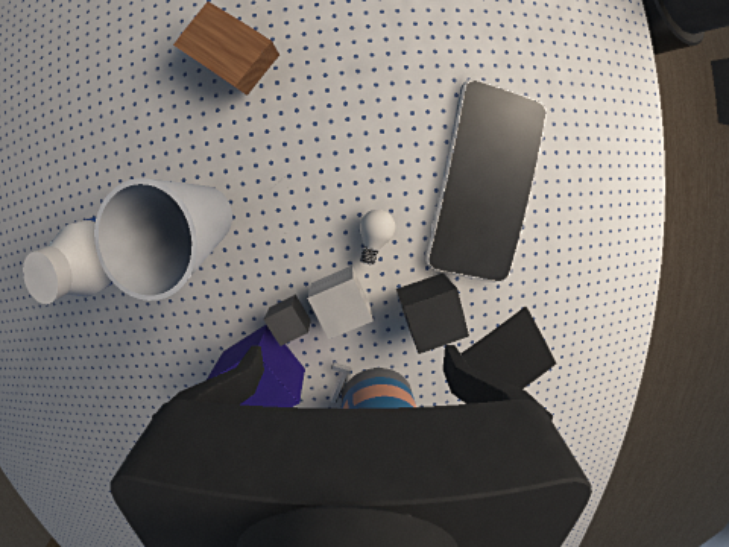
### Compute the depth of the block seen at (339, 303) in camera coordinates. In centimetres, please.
25.6

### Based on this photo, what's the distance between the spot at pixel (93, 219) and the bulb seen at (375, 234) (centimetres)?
19.1

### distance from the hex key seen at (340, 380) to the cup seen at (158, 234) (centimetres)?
18.5

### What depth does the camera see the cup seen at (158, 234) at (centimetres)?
23.4

